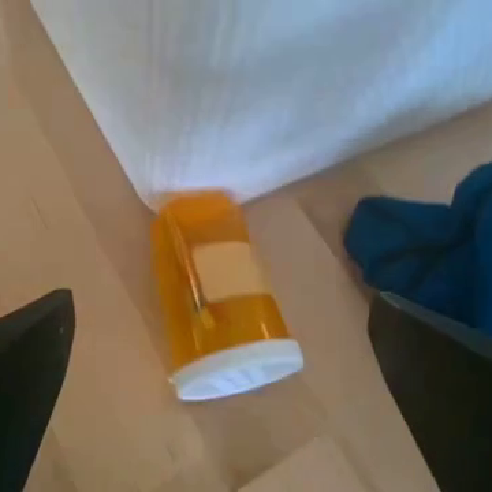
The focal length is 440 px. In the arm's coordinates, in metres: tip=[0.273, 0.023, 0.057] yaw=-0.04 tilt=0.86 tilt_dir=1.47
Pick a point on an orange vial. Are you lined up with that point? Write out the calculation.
Orange vial: at (213, 293)
Where the gripper would land if lowered straight down: (207, 350)
Gap right in the picture ≈ 0.002 m
Gap up in the picture ≈ 0.019 m
Picture right, in the arm's axes = (cos(yaw), sin(yaw)) = (cos(-0.04), sin(-0.04)) = (0.999, -0.040)
Picture up, in the arm's axes = (-sin(yaw), cos(yaw)) = (0.040, 0.999)
Move = gap right * picture right + gap up * picture up = 0.002 * (0.999, -0.040) + 0.019 * (0.040, 0.999) = (0.003, 0.019) m
Target = tip + move = (0.273, 0.023) + (0.003, 0.019) = (0.276, 0.042) m
Distance to move = sqrt(0.003^2 + 0.019^2) = 0.019 m
Lined up (within 0.02 m)? 0.019 < 0.02, so yes
